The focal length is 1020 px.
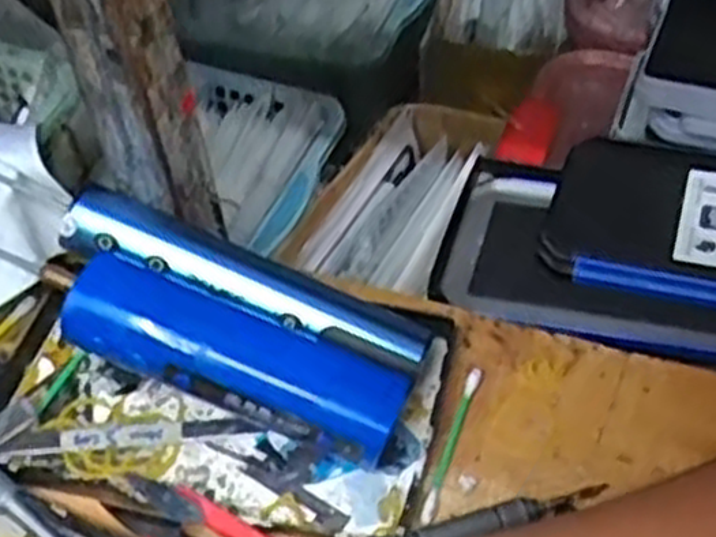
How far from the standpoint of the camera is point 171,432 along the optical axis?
42.1 cm

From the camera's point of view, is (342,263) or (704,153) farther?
(342,263)

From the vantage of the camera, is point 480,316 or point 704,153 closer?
point 480,316

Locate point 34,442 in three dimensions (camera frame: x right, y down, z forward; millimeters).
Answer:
(-126, 68, 416)

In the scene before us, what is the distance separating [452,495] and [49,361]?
0.587ft

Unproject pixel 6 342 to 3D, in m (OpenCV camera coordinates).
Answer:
(-0.153, 0.032, 0.461)

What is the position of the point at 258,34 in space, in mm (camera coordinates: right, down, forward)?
(-69, -163, 711)

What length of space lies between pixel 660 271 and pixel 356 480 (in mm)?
164

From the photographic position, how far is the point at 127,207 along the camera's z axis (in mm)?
417

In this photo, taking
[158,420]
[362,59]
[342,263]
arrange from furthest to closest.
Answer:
1. [362,59]
2. [342,263]
3. [158,420]

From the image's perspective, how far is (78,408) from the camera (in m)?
0.434

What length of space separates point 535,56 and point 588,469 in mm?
333

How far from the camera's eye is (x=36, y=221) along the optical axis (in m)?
0.436

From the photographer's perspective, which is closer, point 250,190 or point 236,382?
point 236,382

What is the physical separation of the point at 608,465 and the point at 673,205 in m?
0.151

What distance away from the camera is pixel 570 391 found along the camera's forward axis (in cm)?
41.9

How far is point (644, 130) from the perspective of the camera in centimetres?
51.2

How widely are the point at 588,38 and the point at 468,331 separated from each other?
0.256 meters

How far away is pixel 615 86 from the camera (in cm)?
57.6

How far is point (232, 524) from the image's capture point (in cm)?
37.6

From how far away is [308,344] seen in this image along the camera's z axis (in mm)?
400

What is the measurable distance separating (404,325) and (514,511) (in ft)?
0.286

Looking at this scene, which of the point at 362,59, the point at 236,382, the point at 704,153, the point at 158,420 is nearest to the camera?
the point at 236,382
